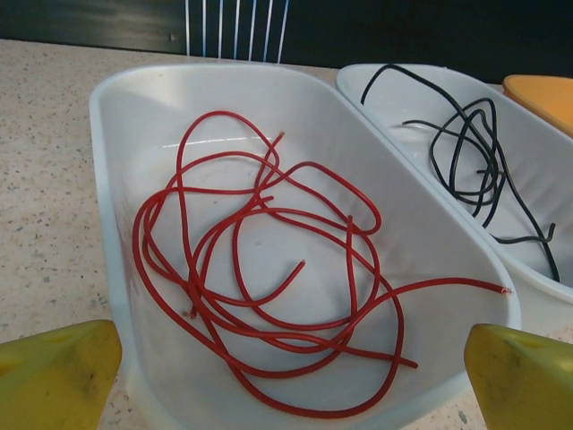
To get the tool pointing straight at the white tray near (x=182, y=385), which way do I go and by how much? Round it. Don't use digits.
Left: two inches, down: three inches.
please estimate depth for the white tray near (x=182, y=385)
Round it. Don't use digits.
Six inches.
